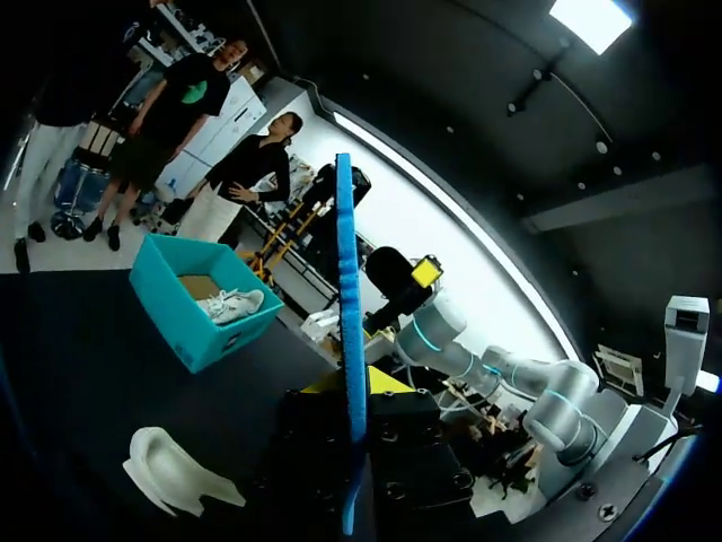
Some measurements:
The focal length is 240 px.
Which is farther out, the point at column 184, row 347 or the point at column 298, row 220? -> the point at column 298, row 220
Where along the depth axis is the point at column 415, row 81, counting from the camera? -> 7.3 feet
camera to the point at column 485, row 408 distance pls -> 9.1 feet
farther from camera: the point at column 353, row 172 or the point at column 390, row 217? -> the point at column 390, row 217
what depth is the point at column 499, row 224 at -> 9.2 feet
